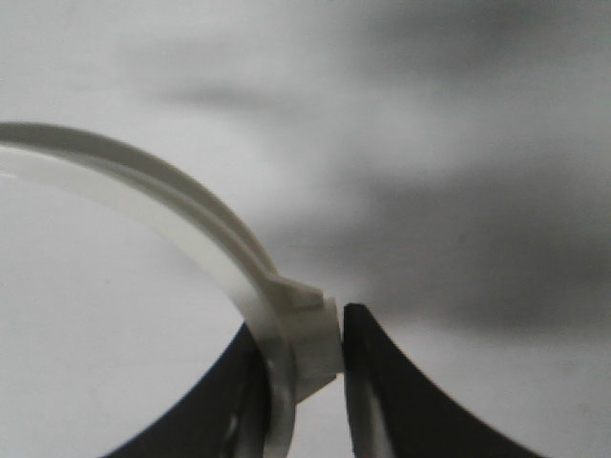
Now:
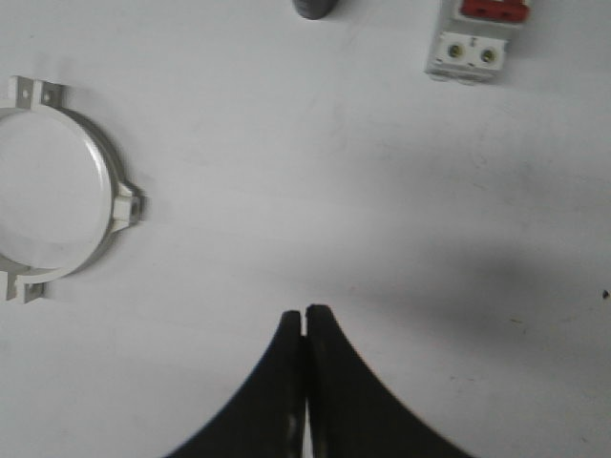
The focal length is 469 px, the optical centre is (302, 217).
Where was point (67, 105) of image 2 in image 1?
out of view
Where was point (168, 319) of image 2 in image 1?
[163, 351]
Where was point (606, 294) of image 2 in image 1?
out of view
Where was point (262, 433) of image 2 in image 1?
on the gripper
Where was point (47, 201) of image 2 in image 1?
out of view
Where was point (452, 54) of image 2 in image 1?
out of view
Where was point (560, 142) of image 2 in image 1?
out of view
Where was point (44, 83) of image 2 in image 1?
out of view
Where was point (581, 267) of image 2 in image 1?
out of view
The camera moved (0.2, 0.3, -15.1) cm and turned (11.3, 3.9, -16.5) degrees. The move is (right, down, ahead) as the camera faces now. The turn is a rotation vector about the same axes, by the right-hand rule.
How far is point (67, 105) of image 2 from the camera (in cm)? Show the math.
In image 1: out of view, so can't triangulate
Depth by eye ≈ 33.4 cm
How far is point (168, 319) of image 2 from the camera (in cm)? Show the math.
In image 1: (163, 351)
Lens distortion: small
Without the rotation = (163, 351) rotated by (-11.3, -3.9, 16.5) degrees = (66, 406)
Parallax in x = 66 - 168 = -102 px
Pixels from centre = 66 - 302 = -236 px
Depth = (focal length · move right - pixels from centre · move ahead) / parallax = (469 · 0.2 - (-236) · (-15.1)) / (-102) = (93.8 - 3563.6) / (-102) = -3469.8 / (-102) = 34.0 cm
